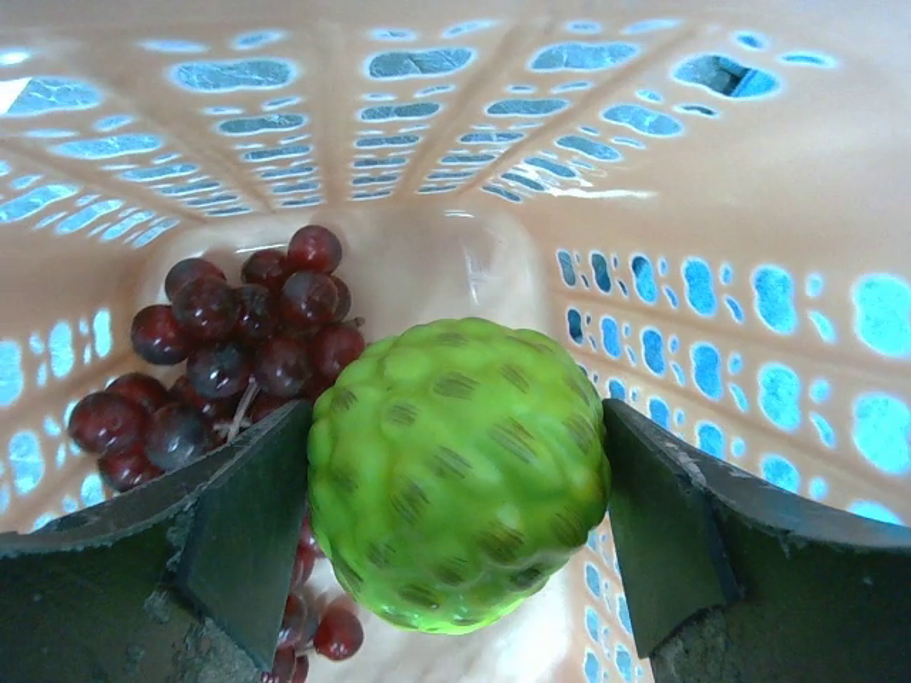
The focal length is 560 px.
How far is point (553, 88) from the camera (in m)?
0.09
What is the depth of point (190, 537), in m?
0.08
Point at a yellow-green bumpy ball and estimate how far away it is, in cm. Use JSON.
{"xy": [460, 473], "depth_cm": 10.3}
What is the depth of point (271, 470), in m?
0.11
